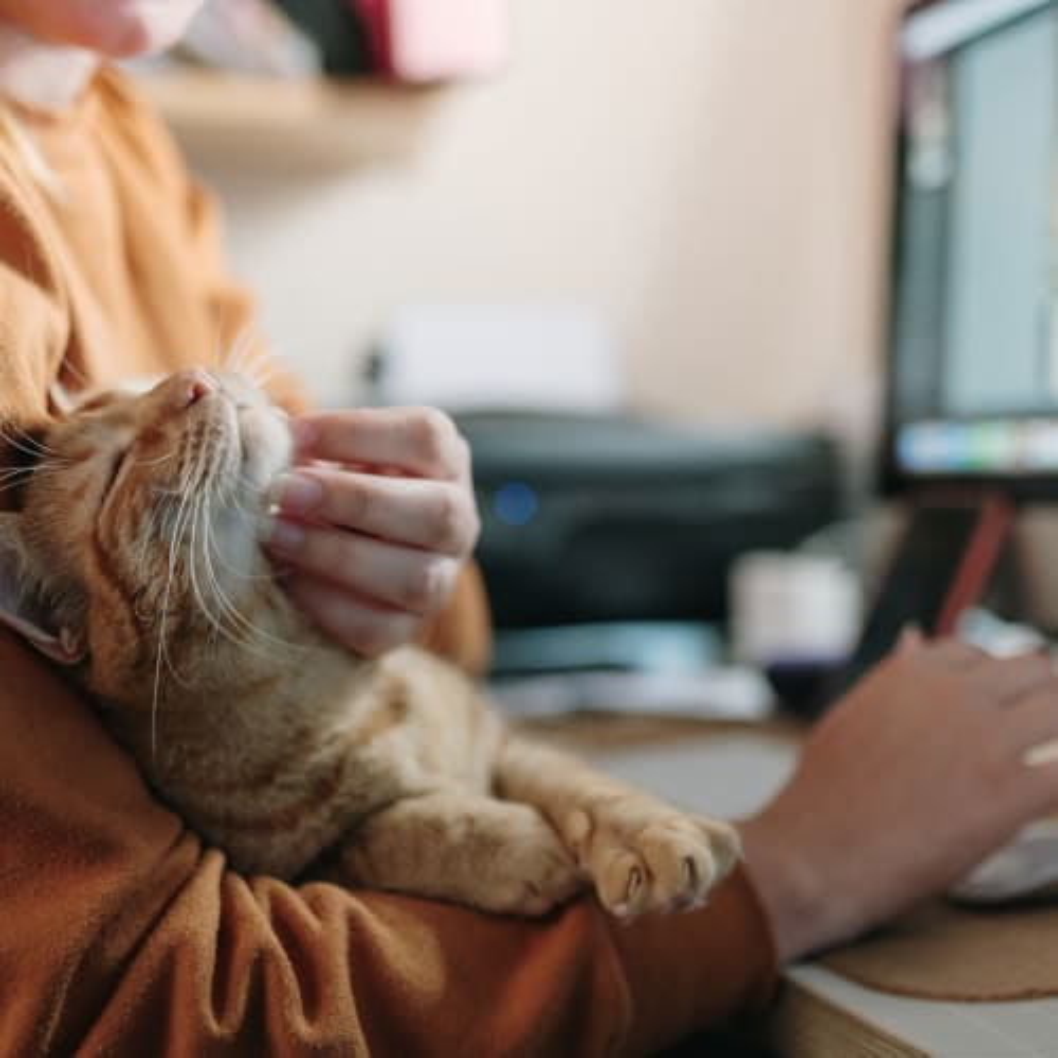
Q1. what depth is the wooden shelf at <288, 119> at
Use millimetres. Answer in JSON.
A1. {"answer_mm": 1690}

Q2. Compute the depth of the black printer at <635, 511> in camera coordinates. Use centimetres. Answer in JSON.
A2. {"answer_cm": 158.4}

